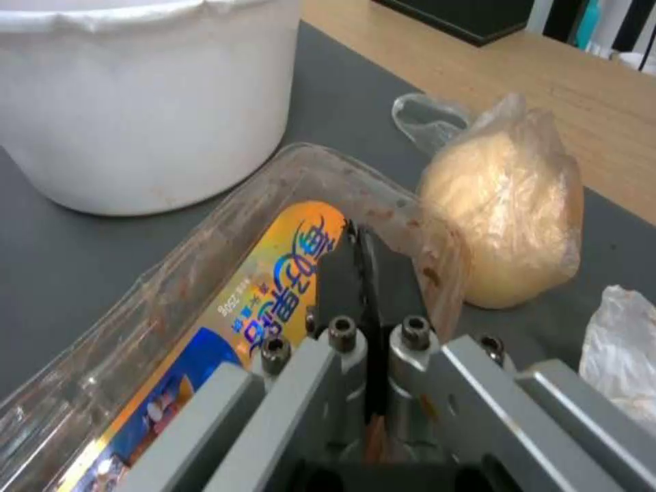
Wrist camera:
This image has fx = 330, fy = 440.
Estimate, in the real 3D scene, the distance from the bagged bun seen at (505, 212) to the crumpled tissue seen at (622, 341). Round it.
approx. 0.06m

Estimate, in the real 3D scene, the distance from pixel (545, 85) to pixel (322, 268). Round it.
approx. 0.37m

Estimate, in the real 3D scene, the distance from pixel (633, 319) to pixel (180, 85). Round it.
approx. 0.21m

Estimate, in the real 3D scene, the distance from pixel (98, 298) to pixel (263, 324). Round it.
approx. 0.11m

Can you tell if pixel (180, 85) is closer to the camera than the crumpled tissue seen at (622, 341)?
nope

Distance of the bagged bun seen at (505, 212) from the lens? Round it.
approx. 0.15m

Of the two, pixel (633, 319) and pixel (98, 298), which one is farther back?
pixel (98, 298)

